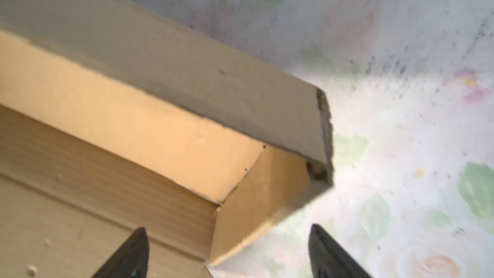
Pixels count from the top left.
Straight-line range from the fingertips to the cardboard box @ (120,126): 125 mm.
